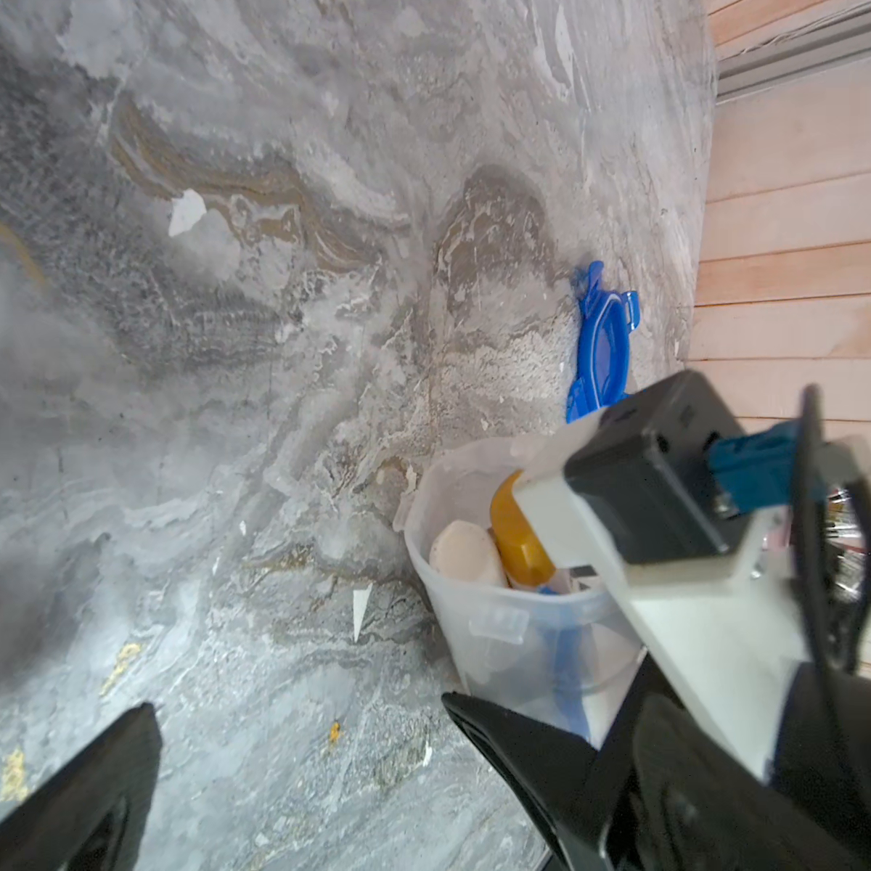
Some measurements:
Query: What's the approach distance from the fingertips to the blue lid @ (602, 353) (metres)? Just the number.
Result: 0.270
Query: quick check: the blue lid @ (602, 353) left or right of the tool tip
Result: right
